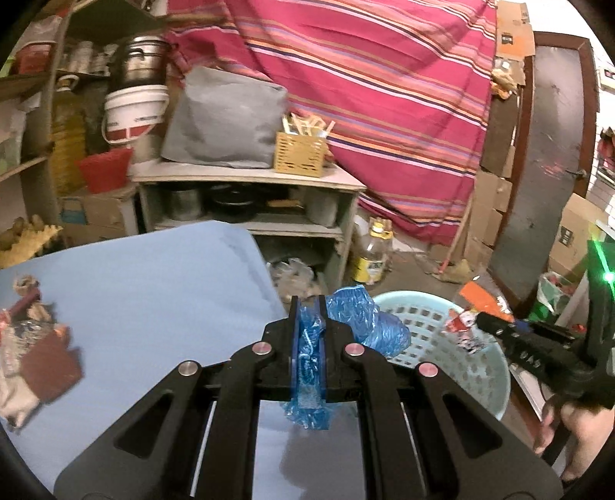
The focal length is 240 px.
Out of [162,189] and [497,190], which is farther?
[497,190]

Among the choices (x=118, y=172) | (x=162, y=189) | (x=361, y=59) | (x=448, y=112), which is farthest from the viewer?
(x=448, y=112)

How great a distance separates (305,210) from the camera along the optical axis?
92.9 cm

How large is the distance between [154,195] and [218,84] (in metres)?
0.458

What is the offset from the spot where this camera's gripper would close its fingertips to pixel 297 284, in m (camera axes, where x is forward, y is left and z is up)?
(0.882, 0.044, -0.134)

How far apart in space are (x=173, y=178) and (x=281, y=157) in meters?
0.351

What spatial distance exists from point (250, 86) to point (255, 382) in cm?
82.6

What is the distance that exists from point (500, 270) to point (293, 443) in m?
1.704

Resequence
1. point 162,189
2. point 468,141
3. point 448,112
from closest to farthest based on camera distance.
1. point 162,189
2. point 448,112
3. point 468,141

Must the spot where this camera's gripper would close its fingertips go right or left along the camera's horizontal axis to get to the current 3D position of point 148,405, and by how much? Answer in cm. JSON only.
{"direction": "left", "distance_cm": 4.4}

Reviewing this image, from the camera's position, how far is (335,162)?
3.536 feet

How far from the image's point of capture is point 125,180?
644 mm

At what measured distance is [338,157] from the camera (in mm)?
1042

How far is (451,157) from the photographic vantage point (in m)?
1.126

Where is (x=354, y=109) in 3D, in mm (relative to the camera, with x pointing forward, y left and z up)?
(941, -212, 615)

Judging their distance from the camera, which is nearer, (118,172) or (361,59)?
(118,172)

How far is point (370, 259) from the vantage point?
1099mm

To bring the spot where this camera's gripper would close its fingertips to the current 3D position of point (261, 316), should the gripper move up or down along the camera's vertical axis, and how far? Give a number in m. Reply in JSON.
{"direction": "down", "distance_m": 0.057}

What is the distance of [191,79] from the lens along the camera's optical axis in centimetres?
62.7

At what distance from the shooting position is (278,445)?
6.01 inches

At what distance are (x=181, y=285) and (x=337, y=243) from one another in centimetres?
64.9

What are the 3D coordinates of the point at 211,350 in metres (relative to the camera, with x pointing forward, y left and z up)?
(0.235, 0.109, -0.120)

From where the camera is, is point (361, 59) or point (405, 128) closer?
point (361, 59)

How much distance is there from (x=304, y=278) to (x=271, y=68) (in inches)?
37.42

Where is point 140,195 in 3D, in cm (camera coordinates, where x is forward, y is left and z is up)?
(64.8, 57.0, 17.0)

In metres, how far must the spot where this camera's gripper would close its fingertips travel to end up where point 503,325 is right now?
0.185

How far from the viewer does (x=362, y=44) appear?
2.628 ft
